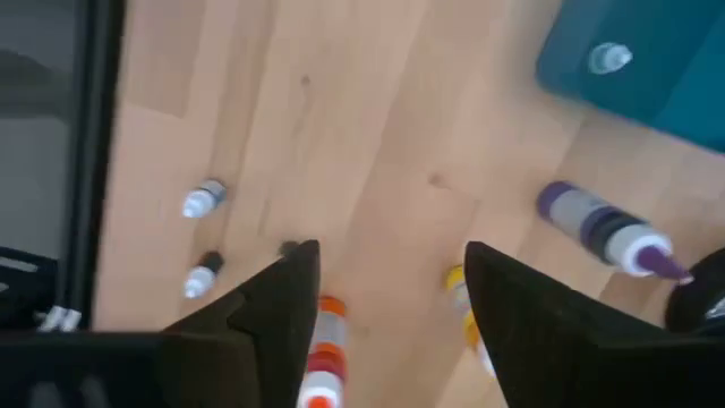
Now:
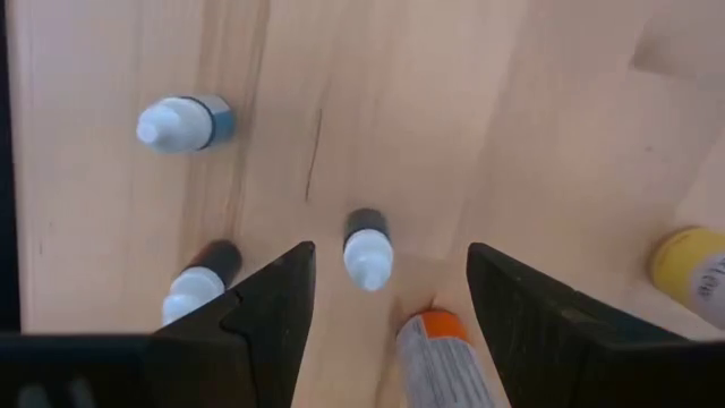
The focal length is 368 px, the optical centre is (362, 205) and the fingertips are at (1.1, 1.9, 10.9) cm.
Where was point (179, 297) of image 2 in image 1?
[192, 283]
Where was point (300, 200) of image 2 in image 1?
[255, 234]
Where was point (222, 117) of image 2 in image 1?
[220, 193]
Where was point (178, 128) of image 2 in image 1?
[200, 209]
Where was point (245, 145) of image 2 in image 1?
[230, 205]
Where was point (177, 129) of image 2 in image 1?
[199, 209]
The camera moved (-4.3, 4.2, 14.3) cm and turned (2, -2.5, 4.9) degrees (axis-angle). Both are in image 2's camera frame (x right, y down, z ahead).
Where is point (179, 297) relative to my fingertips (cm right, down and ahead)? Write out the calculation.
Same point in image 1: (192, 283)
Lens distortion: small
Corrected for the turn = (192, 283) rotated by (-2, 2.5, -4.9) degrees = (217, 308)
Parallax in x = 217 - 179 = 38 px
Pixels from centre = 217 - 362 = -145 px
Depth = (focal length * move right - pixels from centre * move ahead) / parallax = (368 * (-4.3) - (-145) * 14.3) / 38 = (-1582.4 - (-2073.5)) / 38 = 491.1 / 38 = 12.9 cm
Right of the camera = (x - centre x) * depth / focal length = (179 - 362) * 12.9 / 368 = -6.4 cm
Down from the camera = (y - centre y) * depth / focal length = (297 - 205) * 12.9 / 368 = 3.2 cm
From the fingertips = (right, down, depth) - fingertips = (-6.4, 3.2, 12.9) - (1.1, 1.9, 10.9) = (-7.5, 1.3, 2.0) cm
If I closed now, would that point be between the fingertips? no
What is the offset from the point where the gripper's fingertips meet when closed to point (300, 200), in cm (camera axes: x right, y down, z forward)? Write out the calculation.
Same point in image 1: (255, 234)
Lens distortion: small
Corrected for the turn = (255, 234) rotated by (-2, 2.5, -4.9) degrees = (275, 255)
Parallax in y = 255 - 200 = 55 px
Pixels from centre = 255 - 205 = 50 px
Depth = (focal length * move down - pixels from centre * move ahead) / parallax = (368 * 4.2 - 50 * 14.3) / 55 = (1545.6 - 715) / 55 = 830.6 / 55 = 15.1 cm
Right of the camera = (x - centre x) * depth / focal length = (300 - 362) * 15.1 / 368 = -2.5 cm
Down from the camera = (y - centre y) * depth / focal length = (200 - 205) * 15.1 / 368 = -0.2 cm
From the fingertips = (right, down, depth) - fingertips = (-2.5, -0.2, 15.1) - (1.1, 1.9, 10.9) = (-3.6, -2.1, 4.2) cm
If I closed now, would that point be between the fingertips? no
